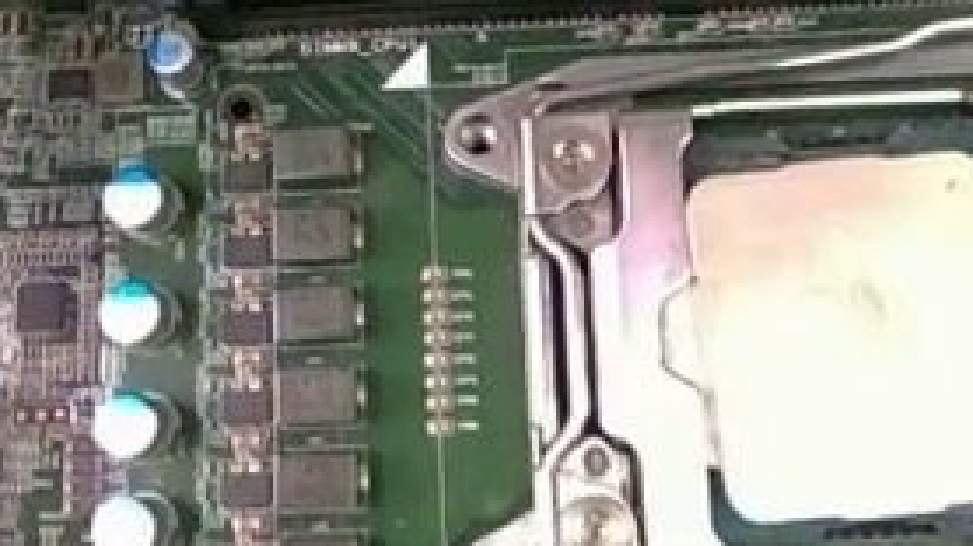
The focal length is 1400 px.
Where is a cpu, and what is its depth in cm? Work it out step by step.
Location: (873, 344)
Edge pixels: (854, 155), (872, 519)
Span in the image = √((872 - 854)² + (519 - 155)²) = 364 px
Actual span ≈ 4.4 cm
Distance = focal length · actual span / span in the image = 1400 · 4.4 / 364 = 16.9 cm
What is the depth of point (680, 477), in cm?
16.6
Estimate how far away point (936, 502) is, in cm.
16.2
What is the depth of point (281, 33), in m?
0.19
